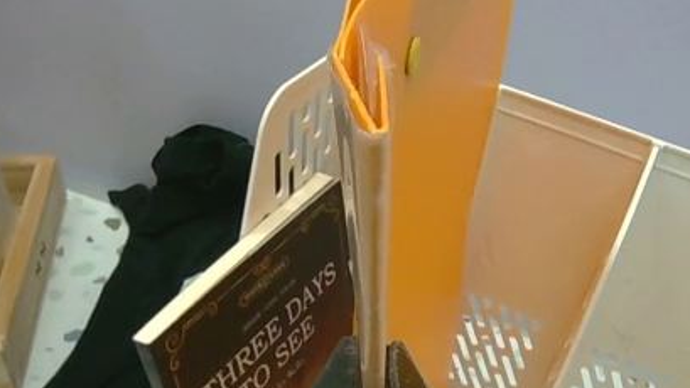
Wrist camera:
Operator: In this picture, the file rack @ column 619, row 284 is left of the gripper or right?
[A] right [B] left
Robot: A
